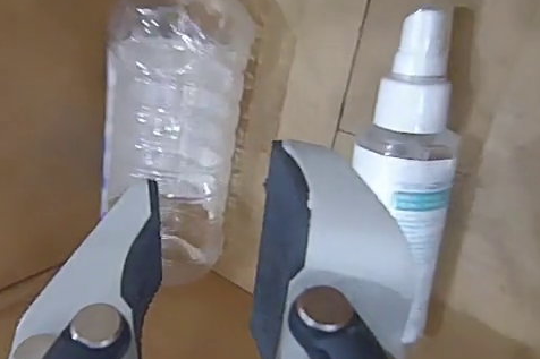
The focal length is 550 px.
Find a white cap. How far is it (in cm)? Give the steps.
Location: (413, 97)
Endpoints: (408, 131), (423, 8)
Span in pixels = √((423 - 408)² + (131 - 8)²) = 124 px
Physical span ≈ 4.4 cm
Depth = focal length · physical span / span in pixels = 550 · 4.4 / 124 = 19.5 cm
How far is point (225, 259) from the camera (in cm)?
31.0
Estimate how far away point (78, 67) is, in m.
0.27
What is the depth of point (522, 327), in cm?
20.9
